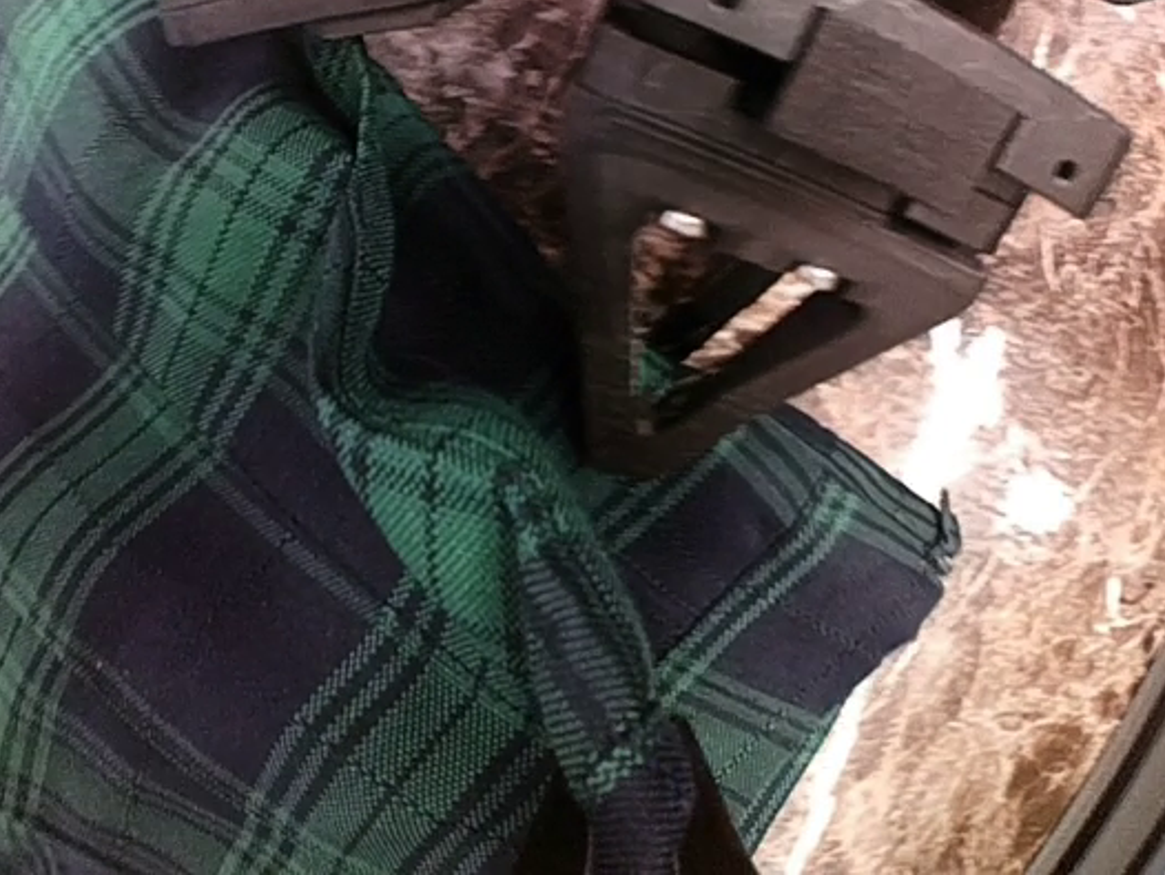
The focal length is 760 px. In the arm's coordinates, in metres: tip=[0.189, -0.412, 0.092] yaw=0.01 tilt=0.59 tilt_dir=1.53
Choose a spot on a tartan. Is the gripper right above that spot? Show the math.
Tartan: at (291, 596)
Where the gripper would land: (618, 635)
Gap right in the picture ≈ -0.069 m
Gap up in the picture ≈ 0.012 m
Picture right, in the arm's axes = (cos(yaw), sin(yaw)) = (cos(0.01), sin(0.01)) = (1.000, 0.010)
Picture up, in the arm's axes = (-sin(yaw), cos(yaw)) = (-0.010, 1.000)
Move = gap right × picture right + gap up × picture up = -0.069 × (1.000, 0.010) + 0.012 × (-0.010, 1.000) = (-0.069, 0.011) m
Goal = tip + move = (0.189, -0.412) + (-0.069, 0.011) = (0.120, -0.401) m
Distance to move = √((-0.069)² + 0.011²) = 0.070 m
Lined up (within 0.02 m)? 0.070 ≥ 0.02, so no
